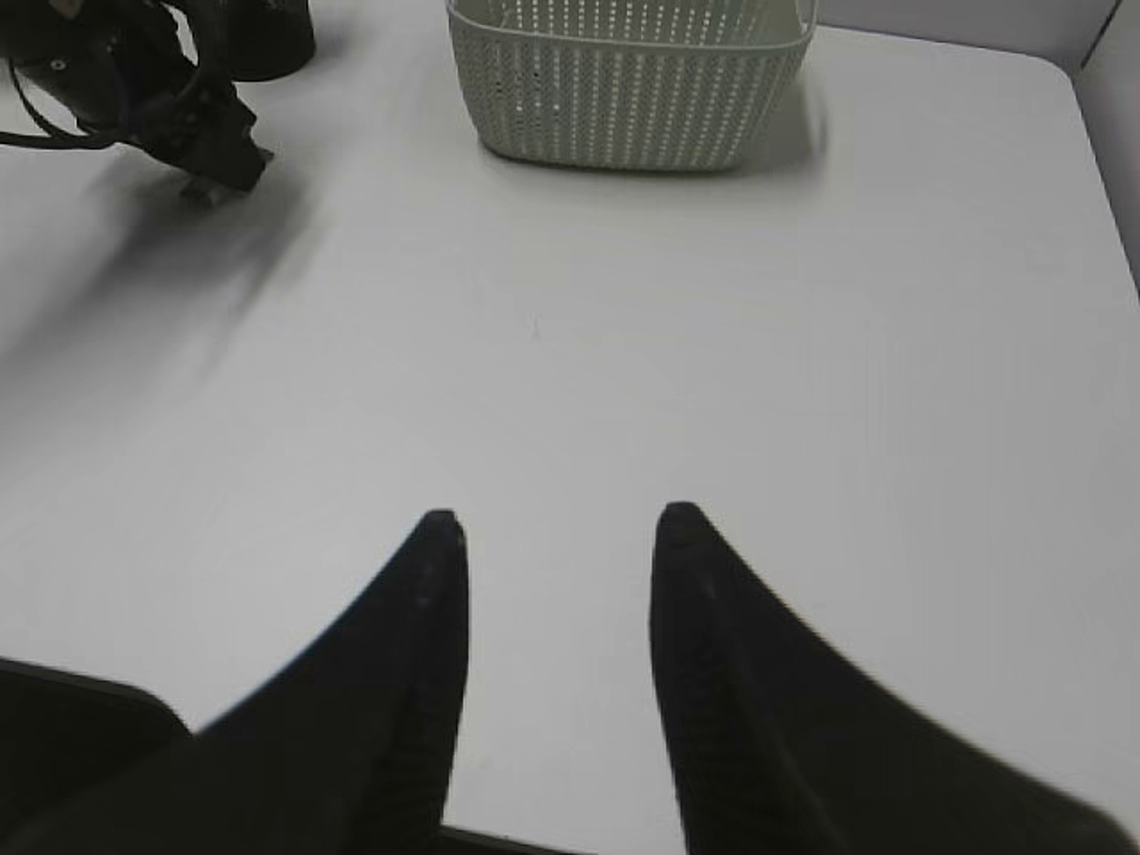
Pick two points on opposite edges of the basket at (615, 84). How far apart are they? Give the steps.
True size ≈ 18.3 cm
Opposite edges: (462, 85), (786, 85)
Apparent size = 786 − 462 = 324 px
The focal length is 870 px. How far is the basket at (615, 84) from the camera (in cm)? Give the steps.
Depth = focal length × true size / apparent size = 870 × 18.3 / 324 = 49.1 cm
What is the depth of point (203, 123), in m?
0.45
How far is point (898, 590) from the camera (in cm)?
37.7
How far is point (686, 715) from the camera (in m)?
0.10
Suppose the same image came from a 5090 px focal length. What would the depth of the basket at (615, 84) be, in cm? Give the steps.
Depth = focal length × true size / apparent size = 5090 × 18.3 / 324 = 287.5 cm
